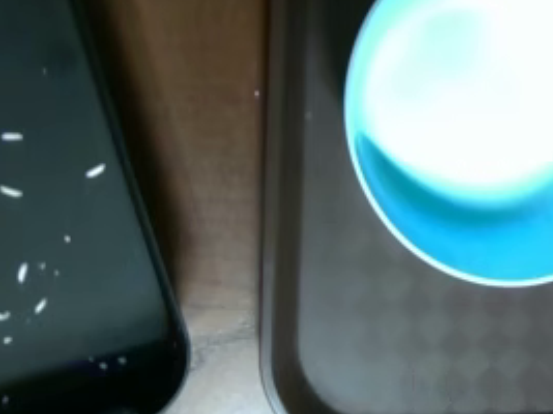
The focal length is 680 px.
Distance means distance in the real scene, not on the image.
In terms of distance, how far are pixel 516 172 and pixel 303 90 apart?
0.091 m

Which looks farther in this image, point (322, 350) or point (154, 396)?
point (322, 350)

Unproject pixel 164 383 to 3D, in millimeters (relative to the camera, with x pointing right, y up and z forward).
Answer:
(-37, -62, 244)

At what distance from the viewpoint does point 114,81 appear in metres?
0.255

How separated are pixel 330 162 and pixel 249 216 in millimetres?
37

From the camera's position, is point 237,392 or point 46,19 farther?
point 237,392

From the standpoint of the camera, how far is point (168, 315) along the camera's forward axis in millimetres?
260

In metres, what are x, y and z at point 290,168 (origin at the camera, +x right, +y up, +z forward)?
(0.007, 0.015, 0.258)

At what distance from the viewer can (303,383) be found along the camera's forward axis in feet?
0.877

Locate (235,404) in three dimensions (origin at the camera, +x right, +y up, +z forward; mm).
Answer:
(-15, -77, 269)

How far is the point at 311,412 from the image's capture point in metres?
0.266

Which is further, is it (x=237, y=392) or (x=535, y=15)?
(x=237, y=392)

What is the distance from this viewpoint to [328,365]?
268 mm

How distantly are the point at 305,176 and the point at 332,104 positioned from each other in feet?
0.097

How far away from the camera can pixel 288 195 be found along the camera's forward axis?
0.259 meters

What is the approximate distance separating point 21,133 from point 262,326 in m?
0.109

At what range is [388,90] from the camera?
25.3cm

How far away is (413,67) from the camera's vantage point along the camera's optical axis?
0.253 m

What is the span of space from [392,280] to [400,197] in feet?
0.119

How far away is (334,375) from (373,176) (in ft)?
0.276

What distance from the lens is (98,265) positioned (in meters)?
0.258
